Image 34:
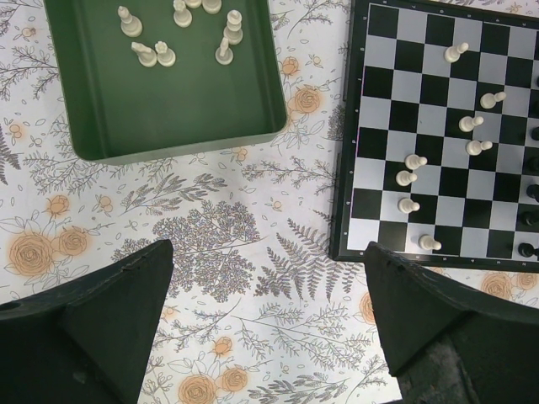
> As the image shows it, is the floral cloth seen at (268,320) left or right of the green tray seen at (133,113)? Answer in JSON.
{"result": "right"}
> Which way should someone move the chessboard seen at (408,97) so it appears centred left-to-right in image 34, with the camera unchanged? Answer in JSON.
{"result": "left"}
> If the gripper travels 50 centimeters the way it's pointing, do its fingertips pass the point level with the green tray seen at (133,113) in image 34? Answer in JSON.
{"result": true}
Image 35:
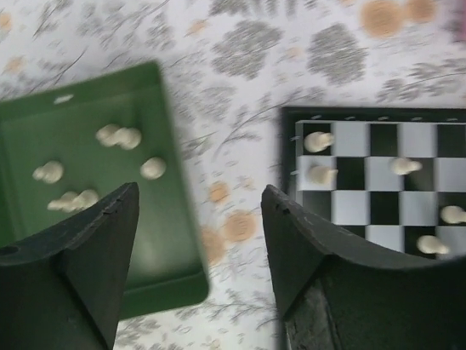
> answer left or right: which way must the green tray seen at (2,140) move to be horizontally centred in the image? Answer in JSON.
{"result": "right"}
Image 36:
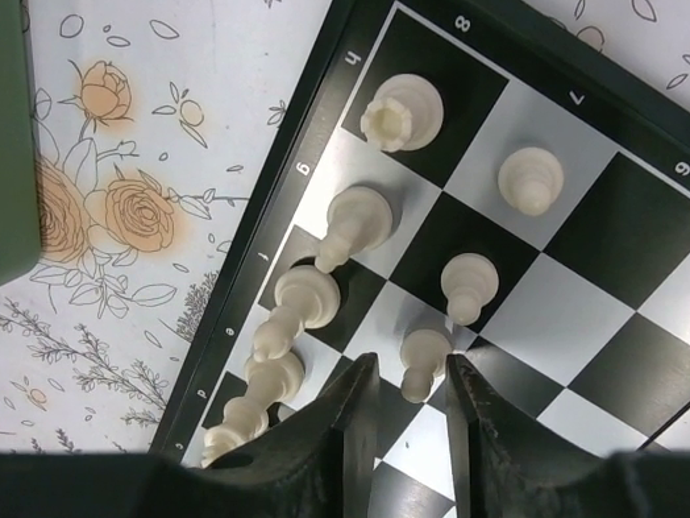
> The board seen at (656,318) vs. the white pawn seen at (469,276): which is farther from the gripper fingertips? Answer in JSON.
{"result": "board"}
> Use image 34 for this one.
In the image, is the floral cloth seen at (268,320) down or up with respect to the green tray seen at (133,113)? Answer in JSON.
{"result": "down"}
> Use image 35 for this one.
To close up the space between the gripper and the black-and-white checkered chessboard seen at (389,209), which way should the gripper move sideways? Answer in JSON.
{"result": "right"}
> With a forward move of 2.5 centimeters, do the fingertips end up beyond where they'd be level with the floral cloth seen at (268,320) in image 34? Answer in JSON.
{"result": false}
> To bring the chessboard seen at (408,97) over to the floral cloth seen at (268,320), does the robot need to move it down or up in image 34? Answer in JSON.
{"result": "down"}
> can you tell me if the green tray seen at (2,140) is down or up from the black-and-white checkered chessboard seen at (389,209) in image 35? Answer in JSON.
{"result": "up"}
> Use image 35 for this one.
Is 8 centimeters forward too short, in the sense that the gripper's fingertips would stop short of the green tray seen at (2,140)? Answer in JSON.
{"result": true}
